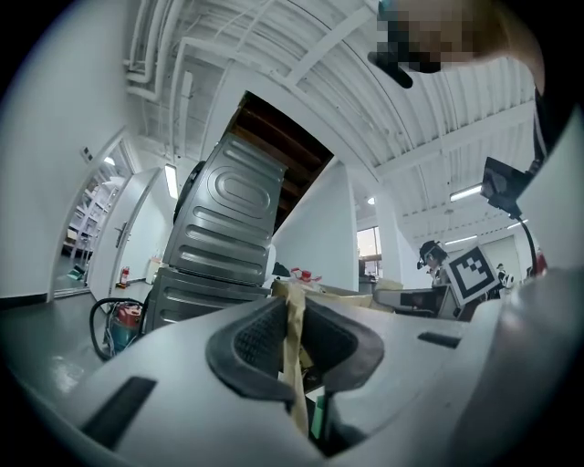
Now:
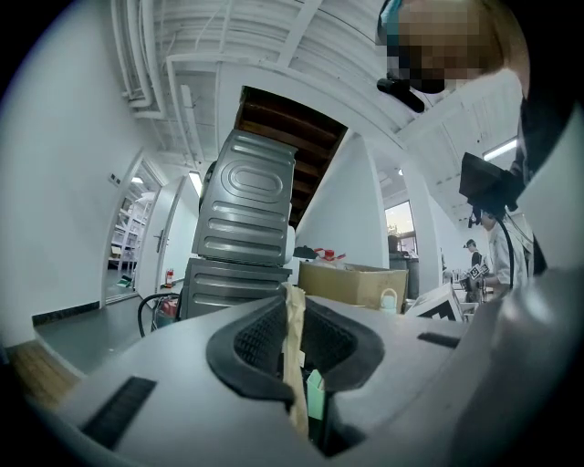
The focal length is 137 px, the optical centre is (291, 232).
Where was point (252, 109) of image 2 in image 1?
[248, 116]
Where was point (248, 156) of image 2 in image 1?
[239, 164]
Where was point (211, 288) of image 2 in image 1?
[181, 305]
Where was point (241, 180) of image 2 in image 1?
[228, 188]
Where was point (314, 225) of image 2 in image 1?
[286, 243]
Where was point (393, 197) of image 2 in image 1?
[360, 223]
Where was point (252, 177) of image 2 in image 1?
[240, 187]
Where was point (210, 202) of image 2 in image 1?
[191, 207]
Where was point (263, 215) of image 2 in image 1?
[246, 230]
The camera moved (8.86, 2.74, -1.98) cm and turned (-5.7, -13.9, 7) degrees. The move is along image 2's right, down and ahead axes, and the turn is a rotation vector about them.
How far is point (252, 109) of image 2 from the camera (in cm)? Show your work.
Match in image 1: (248, 116)
Lens distortion: too large to triangulate
Estimated depth ~ 113.4 cm
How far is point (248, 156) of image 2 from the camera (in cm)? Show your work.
Match in image 1: (239, 164)
Lens distortion: too large to triangulate
Estimated depth ~ 74.6 cm
